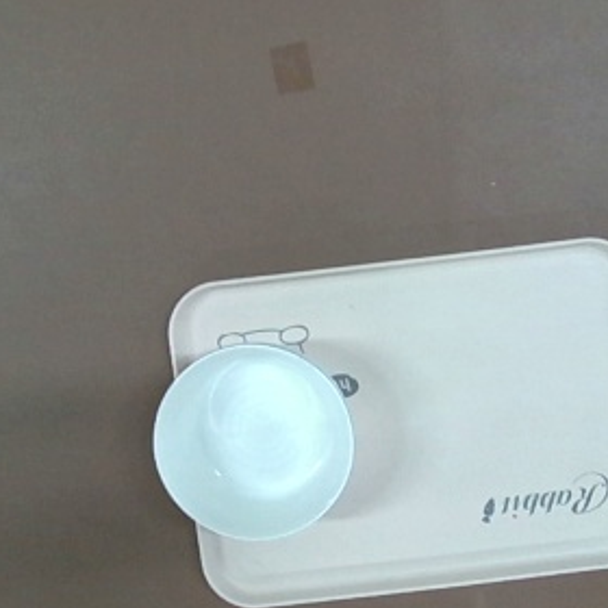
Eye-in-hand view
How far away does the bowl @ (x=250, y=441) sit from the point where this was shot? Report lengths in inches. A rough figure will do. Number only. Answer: 21
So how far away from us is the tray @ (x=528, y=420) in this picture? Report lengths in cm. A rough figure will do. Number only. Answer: 55
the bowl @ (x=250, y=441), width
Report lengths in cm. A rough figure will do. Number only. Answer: 12
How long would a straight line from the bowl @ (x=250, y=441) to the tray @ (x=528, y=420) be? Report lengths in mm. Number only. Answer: 182
